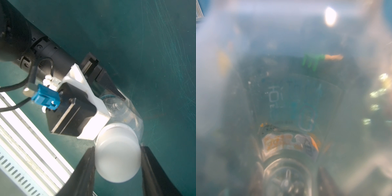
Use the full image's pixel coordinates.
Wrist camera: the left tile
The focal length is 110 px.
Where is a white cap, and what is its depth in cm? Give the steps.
Pixel: (117, 157)
Opposite edges: (94, 155), (140, 155)
Apparent size = 140 - 94 = 46 px
Physical size ~ 3.6 cm
Distance from the camera = focal length * physical size / apparent size = 110 * 3.6 / 46 = 8.6 cm
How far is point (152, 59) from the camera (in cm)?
24.8
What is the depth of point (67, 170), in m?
0.269
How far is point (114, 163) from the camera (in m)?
0.085
